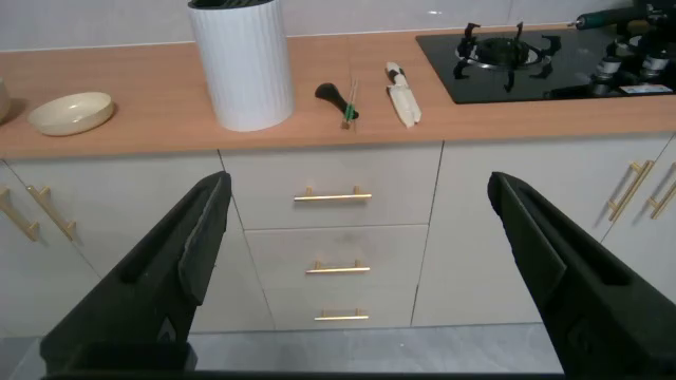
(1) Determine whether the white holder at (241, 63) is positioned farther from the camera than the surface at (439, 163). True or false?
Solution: false
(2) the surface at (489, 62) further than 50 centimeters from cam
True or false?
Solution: true
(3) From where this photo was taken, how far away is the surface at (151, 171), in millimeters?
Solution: 610 millimeters
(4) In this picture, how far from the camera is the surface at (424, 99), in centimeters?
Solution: 63 centimeters
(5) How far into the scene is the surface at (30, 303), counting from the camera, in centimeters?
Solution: 92 centimeters
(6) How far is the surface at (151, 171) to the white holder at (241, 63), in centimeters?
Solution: 27 centimeters
